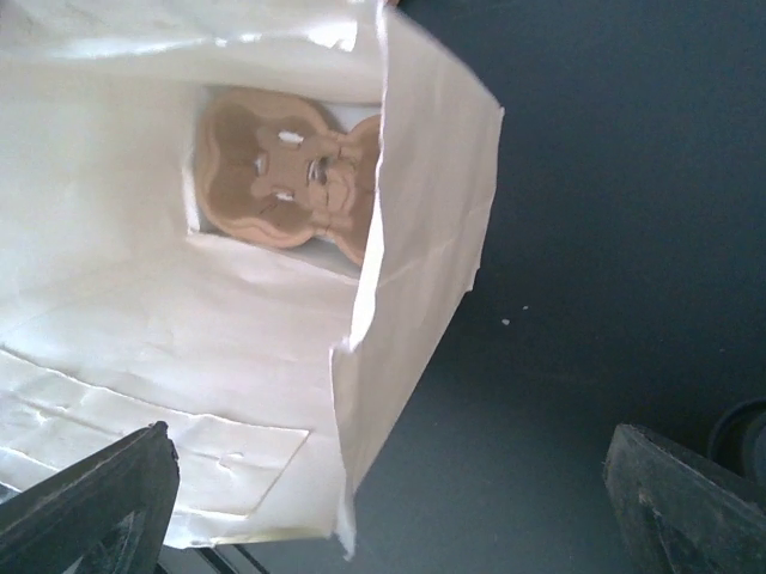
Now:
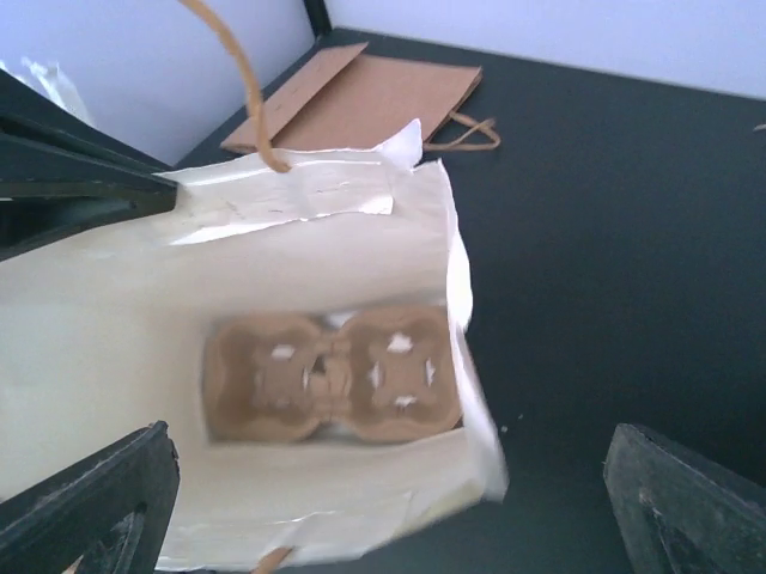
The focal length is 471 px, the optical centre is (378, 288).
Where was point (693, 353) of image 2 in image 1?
[734, 233]
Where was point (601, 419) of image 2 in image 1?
[620, 309]
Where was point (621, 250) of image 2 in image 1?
[656, 109]
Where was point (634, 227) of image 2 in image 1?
[675, 81]
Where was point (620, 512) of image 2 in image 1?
on the gripper
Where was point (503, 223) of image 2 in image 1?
[511, 75]
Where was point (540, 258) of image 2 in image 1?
[556, 119]
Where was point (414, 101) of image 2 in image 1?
out of view
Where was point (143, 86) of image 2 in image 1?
out of view
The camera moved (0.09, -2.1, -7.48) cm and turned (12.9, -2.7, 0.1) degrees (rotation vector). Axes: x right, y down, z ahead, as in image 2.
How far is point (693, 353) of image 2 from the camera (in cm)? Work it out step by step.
In image 1: (734, 233)
Lens distortion: small
With the camera's turn undone = (734, 233) rotated by (-12.9, 2.7, -0.1) degrees = (770, 339)
Shift in x = 770 - 693 = 77 px
Pixels from centre = 770 - 378 = 392 px
Depth = (focal length * move right - pixels from centre * move ahead) / shift = (471 * 0.09 - 392 * (-7.48)) / 77 = (42.39 - (-2932.16)) / 77 = 2974.55 / 77 = 38.6 cm
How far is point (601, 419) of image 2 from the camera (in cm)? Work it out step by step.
In image 1: (620, 309)
Lens distortion: small
With the camera's turn undone = (620, 309) rotated by (-12.9, 2.7, -0.1) degrees = (659, 420)
Shift in x = 659 - 601 = 58 px
Pixels from centre = 659 - 378 = 281 px
Depth = (focal length * move right - pixels from centre * move ahead) / shift = (471 * 0.09 - 281 * (-7.48)) / 58 = (42.39 - (-2101.88)) / 58 = 2144.27 / 58 = 37.0 cm
